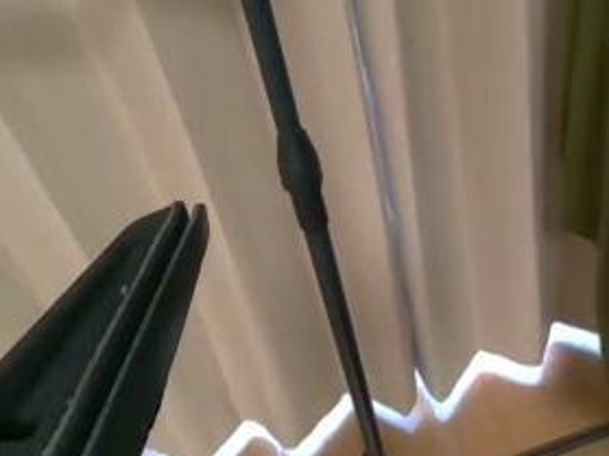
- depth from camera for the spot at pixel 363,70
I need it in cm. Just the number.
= 74.3
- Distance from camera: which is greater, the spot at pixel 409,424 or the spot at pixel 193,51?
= spot at pixel 409,424
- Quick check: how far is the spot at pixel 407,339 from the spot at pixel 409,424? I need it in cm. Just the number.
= 20.1
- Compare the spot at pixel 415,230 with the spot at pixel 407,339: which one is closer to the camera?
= spot at pixel 415,230
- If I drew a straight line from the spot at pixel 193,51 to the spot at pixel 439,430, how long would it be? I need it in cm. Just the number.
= 75.6
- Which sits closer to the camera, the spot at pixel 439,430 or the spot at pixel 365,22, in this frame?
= spot at pixel 365,22
